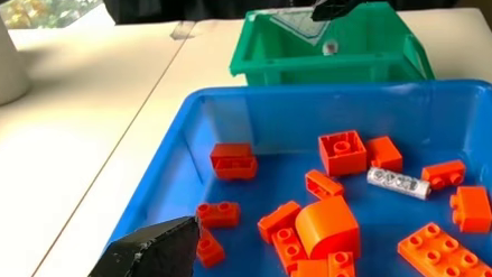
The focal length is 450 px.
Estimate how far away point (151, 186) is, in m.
0.266
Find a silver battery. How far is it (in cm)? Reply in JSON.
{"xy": [383, 178], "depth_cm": 32.1}
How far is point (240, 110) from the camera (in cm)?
35.2
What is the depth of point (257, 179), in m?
0.347
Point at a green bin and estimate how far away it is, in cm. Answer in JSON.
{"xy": [281, 44], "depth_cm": 44.2}
